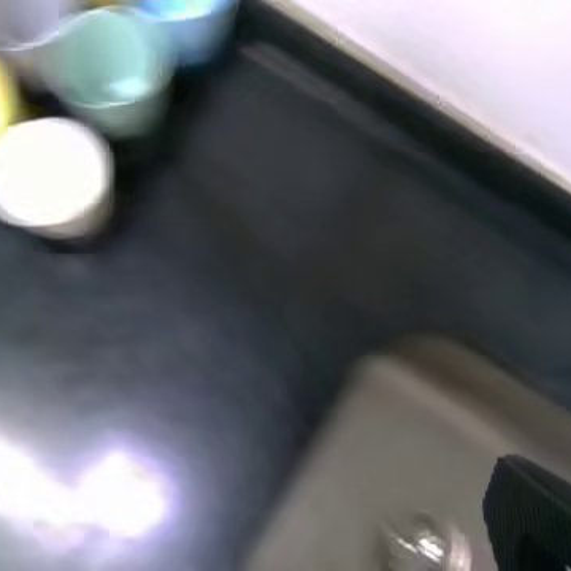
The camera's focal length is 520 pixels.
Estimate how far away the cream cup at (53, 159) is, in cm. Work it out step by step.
Actual size ≈ 8.2 cm
Opposite edges: (26, 231), (69, 119)
Size in the image = √((69 − 26)² + (231 − 119)²) = 120 px
Depth = focal length × actual size ÷ size in the image = 520 × 8.2 ÷ 120 = 35.5 cm
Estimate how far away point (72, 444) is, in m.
0.41
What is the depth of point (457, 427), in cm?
43.5
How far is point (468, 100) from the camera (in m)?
0.42
